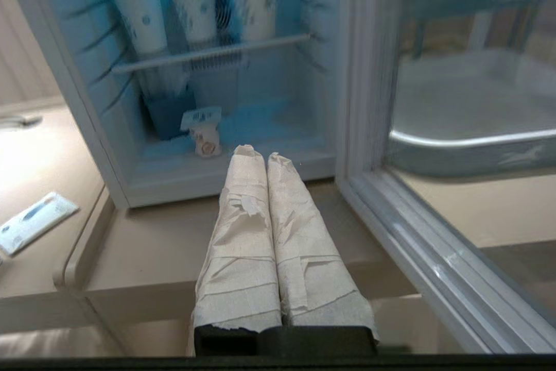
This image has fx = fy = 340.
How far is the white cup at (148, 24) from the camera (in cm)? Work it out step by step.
Real size ≈ 5.7 cm
Edges: (126, 28), (163, 22)
Size in pixels = √((163 − 126)² + (28 − 22)²) = 37 px
Distance from the camera = focal length × real size / size in pixels = 340 × 5.7 / 37 = 52.4 cm
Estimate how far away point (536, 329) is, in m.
0.243
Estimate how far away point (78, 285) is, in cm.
43.3
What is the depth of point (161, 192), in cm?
52.1
